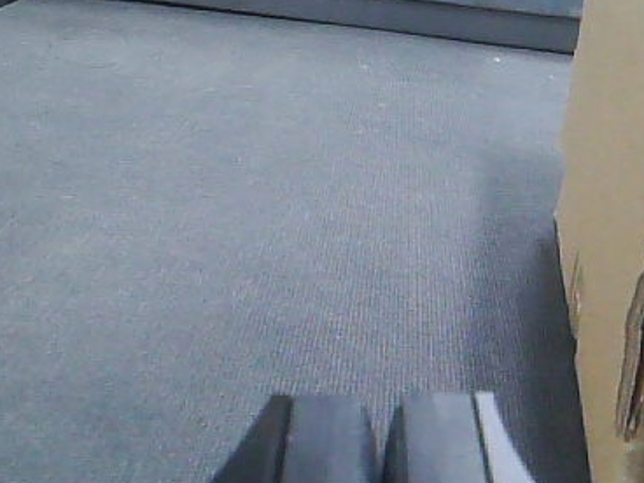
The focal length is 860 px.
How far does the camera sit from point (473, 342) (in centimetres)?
40.6

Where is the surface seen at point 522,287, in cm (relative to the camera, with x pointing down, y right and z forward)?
(2.5, 10.7, 46.1)

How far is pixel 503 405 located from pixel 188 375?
132mm

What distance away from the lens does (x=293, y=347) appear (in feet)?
1.280

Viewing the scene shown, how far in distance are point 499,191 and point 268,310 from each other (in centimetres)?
23.3

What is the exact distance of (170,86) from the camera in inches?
28.63

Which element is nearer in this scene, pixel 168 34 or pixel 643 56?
pixel 643 56

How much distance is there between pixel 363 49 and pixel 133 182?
425 millimetres

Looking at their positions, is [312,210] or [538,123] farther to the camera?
[538,123]

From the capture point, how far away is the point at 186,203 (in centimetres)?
51.8

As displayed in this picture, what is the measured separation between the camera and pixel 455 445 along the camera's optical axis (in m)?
0.092

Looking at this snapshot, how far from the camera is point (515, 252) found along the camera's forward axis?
49.8 centimetres

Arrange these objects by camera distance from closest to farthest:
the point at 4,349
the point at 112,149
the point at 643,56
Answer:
the point at 643,56 < the point at 4,349 < the point at 112,149

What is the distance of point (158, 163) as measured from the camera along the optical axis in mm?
570

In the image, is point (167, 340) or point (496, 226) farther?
point (496, 226)

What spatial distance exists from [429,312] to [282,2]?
2.081 ft

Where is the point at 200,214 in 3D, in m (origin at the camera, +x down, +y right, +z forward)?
(-0.016, -0.071, 0.507)

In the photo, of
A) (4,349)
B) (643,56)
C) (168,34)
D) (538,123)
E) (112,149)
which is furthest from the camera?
(168,34)

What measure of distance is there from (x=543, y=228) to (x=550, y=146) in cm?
16.9

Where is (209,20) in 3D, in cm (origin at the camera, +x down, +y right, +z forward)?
(-24.1, -12.3, 94.1)

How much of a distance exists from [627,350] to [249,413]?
0.149 meters

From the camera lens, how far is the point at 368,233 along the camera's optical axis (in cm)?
50.3

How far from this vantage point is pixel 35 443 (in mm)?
321
